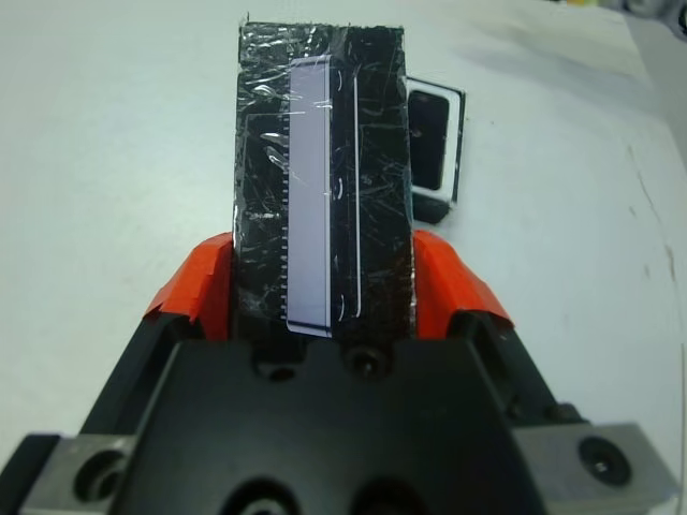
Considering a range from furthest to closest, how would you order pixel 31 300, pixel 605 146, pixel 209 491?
1. pixel 605 146
2. pixel 31 300
3. pixel 209 491

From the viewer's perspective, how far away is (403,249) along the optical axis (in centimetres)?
11.0

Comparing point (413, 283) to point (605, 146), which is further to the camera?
point (605, 146)

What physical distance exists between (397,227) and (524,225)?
0.14 metres

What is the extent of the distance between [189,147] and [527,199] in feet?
0.77

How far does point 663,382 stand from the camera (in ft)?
0.55

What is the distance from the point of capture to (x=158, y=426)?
48 mm

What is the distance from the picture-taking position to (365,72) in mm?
121

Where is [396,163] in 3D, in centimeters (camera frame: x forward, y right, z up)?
(11.5, 2.6, 3.8)

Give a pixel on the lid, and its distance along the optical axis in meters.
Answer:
(323, 161), 0.115 meters

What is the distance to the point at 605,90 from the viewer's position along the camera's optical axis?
287 mm

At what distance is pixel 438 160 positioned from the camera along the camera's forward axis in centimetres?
19.7

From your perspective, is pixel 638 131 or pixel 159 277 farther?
pixel 638 131

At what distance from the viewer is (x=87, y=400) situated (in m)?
0.14

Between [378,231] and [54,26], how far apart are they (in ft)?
1.24

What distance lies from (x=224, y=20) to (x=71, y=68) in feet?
0.45

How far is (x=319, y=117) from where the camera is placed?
0.386 ft

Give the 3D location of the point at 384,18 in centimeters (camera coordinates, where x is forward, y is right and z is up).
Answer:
(31.5, 6.0, 24.7)
